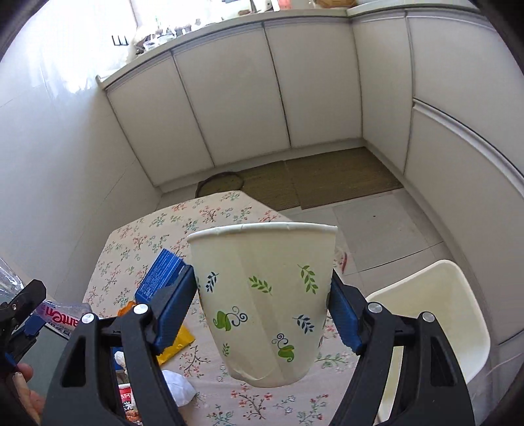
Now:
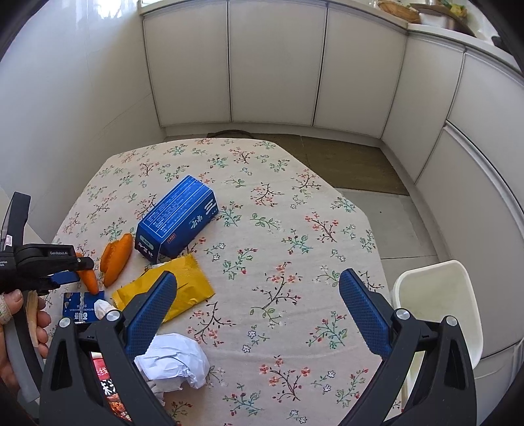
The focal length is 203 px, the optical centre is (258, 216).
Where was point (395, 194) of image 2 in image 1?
[388, 191]
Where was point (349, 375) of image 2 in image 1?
[309, 400]
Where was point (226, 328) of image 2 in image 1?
[204, 364]
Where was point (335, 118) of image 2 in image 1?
[311, 133]
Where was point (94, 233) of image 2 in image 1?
[109, 302]
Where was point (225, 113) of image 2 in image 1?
[207, 161]
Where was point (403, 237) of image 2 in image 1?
[403, 234]
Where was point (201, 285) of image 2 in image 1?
[184, 334]
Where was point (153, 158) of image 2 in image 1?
[142, 231]
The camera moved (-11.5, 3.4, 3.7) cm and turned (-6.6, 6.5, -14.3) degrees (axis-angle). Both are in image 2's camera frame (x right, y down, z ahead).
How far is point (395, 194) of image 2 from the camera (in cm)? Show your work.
In image 1: (388, 191)
Lens distortion: too large to triangulate
Estimated depth ≈ 73.2 cm
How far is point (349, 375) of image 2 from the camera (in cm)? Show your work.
In image 1: (309, 400)
Lens distortion: too large to triangulate
Estimated depth ≈ 15.7 cm
